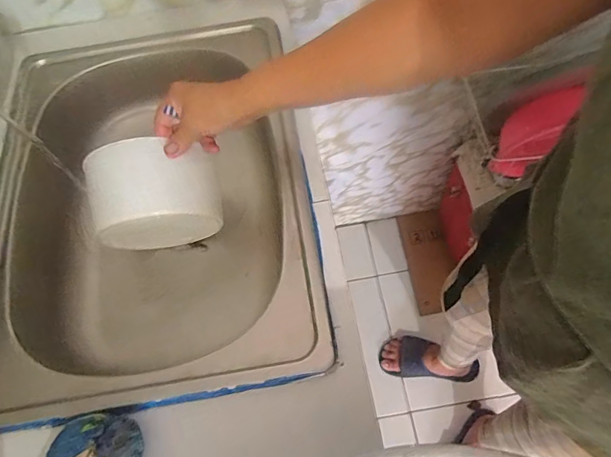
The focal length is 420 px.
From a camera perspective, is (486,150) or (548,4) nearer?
(548,4)

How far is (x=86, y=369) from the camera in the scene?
0.497m

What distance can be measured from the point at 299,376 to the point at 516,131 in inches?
23.64

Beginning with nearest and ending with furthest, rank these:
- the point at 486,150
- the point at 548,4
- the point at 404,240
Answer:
1. the point at 548,4
2. the point at 486,150
3. the point at 404,240

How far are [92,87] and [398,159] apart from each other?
2.441ft

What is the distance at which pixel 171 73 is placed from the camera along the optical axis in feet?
2.141

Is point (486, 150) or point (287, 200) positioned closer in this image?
point (287, 200)

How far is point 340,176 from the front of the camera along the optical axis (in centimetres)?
115.1

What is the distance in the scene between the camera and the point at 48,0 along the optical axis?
640mm

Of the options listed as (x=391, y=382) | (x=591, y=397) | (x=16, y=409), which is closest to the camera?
(x=591, y=397)

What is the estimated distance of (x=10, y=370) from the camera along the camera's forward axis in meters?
0.433

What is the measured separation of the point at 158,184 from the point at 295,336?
0.237 metres

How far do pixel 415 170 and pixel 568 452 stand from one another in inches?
30.14

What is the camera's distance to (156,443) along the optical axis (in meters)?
0.394

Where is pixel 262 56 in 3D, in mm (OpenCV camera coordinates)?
(-63, -255, 632)

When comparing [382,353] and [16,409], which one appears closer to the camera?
[16,409]

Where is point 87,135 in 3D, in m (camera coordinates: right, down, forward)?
(-0.337, -0.143, 0.662)

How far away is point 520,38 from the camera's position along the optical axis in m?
0.319

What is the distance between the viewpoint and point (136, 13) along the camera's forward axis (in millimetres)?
659

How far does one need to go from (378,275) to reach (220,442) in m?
0.969

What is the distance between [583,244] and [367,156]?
0.874m

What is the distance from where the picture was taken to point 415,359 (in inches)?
45.93

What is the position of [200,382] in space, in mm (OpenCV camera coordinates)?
(-101, 149, 408)
